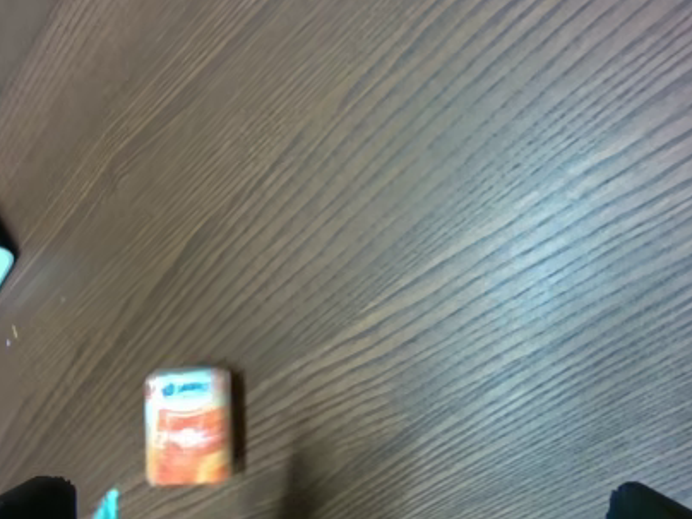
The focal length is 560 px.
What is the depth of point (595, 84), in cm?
27.5
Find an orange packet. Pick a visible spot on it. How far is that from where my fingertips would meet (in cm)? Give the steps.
Where the fingertips would meet: at (341, 508), depth ≈ 9.5 cm
Orange packet: at (189, 391), depth ≈ 38.0 cm
Ahead = object depth - fingertip depth = 38.0 - 9.5 = 28.5 cm
Right of the fingertips ≈ -10.5 cm
Down from the fingertips ≈ 2.5 cm
Distance = √(ahead² + right² + down²) = √(28.5² + (-10.5)² + 2.5²) = 30.5 cm
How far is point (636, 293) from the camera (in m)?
0.27
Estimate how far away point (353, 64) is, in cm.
34.0
